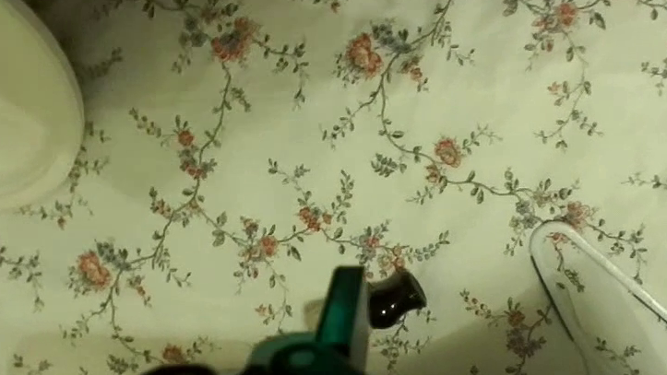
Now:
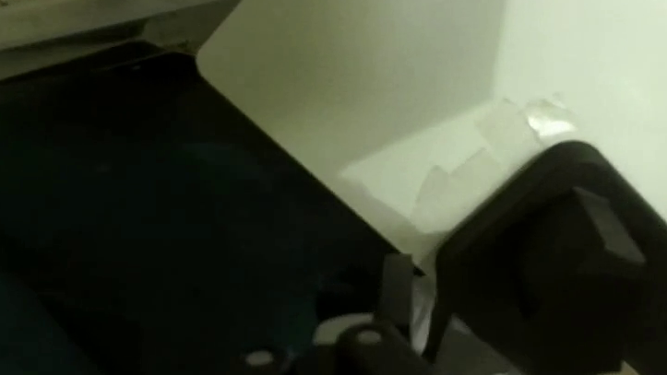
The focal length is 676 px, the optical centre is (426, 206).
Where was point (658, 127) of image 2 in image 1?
out of view
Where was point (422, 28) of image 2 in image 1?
out of view
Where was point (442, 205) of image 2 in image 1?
out of view
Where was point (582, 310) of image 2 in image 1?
out of view
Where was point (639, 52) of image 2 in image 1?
out of view
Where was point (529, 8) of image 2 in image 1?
out of view
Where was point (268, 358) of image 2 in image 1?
on the gripper
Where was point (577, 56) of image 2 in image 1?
out of view
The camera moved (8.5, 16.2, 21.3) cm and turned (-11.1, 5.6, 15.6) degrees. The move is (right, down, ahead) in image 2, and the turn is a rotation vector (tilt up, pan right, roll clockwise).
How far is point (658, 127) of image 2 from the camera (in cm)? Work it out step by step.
Match in image 1: out of view, so can't triangulate
Estimated depth ≈ 19.0 cm
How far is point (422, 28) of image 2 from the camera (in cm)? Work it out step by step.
Match in image 1: out of view, so can't triangulate
Estimated depth ≈ 17.6 cm
